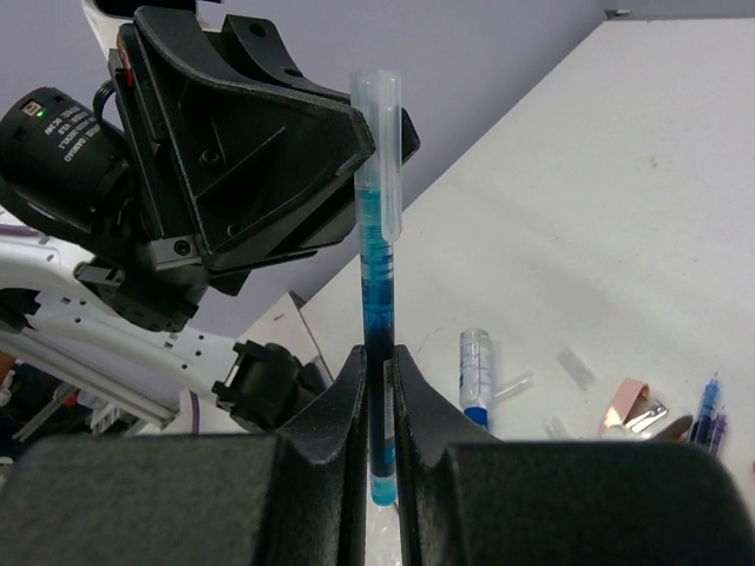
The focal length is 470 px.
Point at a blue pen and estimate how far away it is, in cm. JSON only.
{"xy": [375, 91], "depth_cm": 11.8}
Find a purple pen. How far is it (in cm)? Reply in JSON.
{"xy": [720, 425], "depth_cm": 33.6}
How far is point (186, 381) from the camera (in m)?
0.467
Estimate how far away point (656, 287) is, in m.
0.434
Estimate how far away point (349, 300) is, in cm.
71.1
